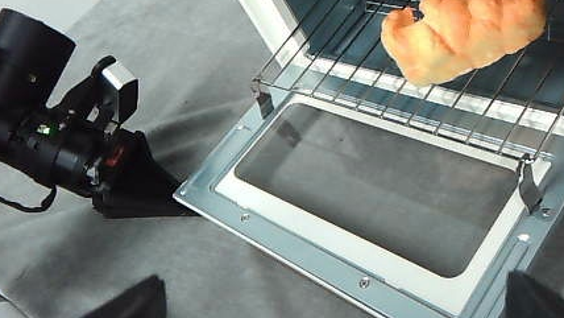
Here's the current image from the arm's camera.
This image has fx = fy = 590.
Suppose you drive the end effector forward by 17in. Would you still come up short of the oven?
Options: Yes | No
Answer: No
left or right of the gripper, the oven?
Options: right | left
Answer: right
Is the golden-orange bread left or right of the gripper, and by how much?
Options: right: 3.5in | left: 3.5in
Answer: right: 3.5in
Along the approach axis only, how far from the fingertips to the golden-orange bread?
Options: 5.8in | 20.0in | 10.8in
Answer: 10.8in
